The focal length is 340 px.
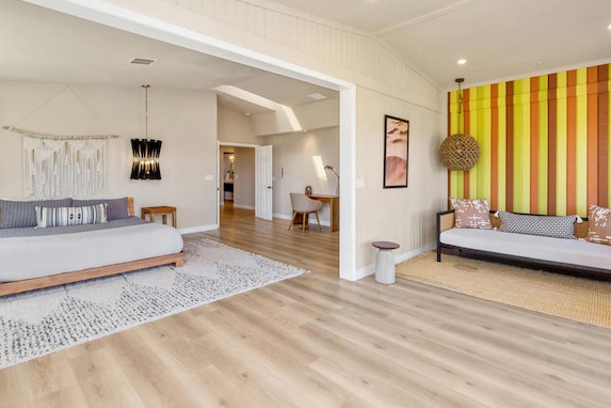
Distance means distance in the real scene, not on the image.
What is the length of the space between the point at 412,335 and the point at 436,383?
0.61 m

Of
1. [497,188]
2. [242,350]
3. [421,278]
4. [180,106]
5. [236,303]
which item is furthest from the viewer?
[180,106]

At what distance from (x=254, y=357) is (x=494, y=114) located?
16.5 ft

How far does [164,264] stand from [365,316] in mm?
2775

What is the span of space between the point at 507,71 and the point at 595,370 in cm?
403

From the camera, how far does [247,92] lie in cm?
776

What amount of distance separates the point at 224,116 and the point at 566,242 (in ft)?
24.1

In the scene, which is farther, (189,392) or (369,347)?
(369,347)

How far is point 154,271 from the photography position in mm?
4273

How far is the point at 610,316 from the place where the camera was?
307cm

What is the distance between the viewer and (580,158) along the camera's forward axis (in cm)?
460

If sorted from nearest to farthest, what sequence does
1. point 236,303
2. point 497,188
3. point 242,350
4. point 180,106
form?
point 242,350 → point 236,303 → point 497,188 → point 180,106

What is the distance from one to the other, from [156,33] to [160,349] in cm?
232

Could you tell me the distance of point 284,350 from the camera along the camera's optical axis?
2.43 meters

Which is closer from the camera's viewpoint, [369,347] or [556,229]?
[369,347]

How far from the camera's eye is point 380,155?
4.41 meters

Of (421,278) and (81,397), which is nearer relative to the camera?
(81,397)

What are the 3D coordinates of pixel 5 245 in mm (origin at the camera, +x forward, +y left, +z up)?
(3278, 2982, -408)

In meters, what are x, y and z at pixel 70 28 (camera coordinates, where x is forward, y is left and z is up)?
(3.27, 2.34, 1.75)

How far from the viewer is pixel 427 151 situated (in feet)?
17.6

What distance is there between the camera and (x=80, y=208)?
4938mm

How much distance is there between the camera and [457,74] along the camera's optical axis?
5.07m

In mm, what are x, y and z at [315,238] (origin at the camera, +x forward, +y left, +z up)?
(6536, -180, -668)
